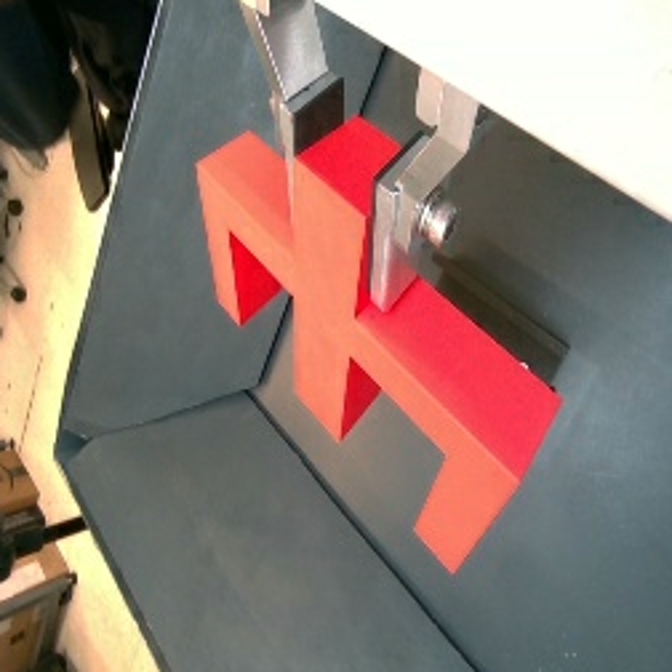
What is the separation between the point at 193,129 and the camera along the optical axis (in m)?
0.391

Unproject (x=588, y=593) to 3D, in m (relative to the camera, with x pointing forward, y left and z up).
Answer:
(0.346, -0.209, -0.160)

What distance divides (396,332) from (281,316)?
0.365 meters

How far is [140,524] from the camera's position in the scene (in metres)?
0.455

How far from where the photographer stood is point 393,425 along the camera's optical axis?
0.434 m

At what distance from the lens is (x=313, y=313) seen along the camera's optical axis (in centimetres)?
16.1

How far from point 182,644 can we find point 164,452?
164mm

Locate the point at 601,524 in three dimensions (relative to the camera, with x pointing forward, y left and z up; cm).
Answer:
(34.1, -21.7, -11.5)

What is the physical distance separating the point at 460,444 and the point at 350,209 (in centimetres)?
6.4

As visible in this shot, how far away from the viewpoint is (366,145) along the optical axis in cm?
13.7

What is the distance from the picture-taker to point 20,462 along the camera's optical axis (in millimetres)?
3455

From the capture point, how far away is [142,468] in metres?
0.486

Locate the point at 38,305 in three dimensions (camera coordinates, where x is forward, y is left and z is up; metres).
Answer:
(3.178, 2.323, 0.180)

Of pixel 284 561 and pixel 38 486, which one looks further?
pixel 38 486

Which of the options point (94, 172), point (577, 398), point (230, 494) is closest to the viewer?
point (577, 398)

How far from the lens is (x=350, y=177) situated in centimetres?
12.8

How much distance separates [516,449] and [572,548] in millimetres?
292

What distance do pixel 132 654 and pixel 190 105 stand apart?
115.94 inches

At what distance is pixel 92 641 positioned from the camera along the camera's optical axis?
2.786 metres

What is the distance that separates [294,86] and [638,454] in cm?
34.6

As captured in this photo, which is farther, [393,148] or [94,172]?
[94,172]

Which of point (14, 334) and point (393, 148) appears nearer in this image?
point (393, 148)

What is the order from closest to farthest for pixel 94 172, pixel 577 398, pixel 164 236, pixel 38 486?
1. pixel 577 398
2. pixel 164 236
3. pixel 94 172
4. pixel 38 486
